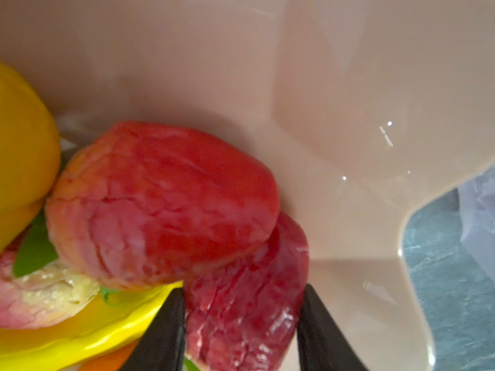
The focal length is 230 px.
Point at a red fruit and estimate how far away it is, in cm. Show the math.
Pixel: (244, 300)
Edge pixels: (185, 295), (303, 295)
Apparent size = 303 - 185 = 118 px
Real size ≈ 4.0 cm
Depth = focal length * real size / apparent size = 230 * 4.0 / 118 = 7.8 cm
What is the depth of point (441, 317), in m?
0.195
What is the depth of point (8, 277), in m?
0.081
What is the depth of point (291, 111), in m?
0.087
